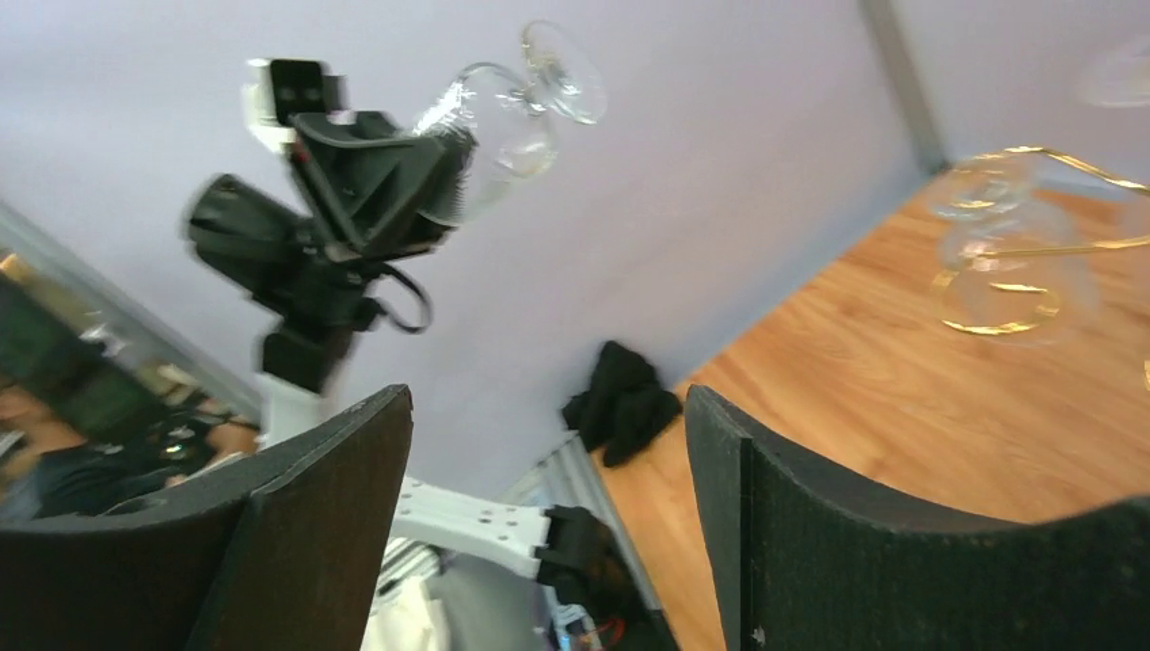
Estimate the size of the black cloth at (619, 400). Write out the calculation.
True size: about 16.1 cm
Edges: (581, 439), (654, 366)
Size in the image = sqrt((654 - 581)^2 + (439 - 366)^2) = 103 px
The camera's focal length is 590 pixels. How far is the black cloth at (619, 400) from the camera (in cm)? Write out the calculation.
Distance = focal length * true size / size in the image = 590 * 16.1 / 103 = 92.2 cm
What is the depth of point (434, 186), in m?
0.327
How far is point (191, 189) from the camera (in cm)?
69.6
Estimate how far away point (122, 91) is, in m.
0.643
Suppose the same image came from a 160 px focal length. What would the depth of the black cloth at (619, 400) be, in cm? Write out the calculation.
Distance = focal length * true size / size in the image = 160 * 16.1 / 103 = 25.0 cm
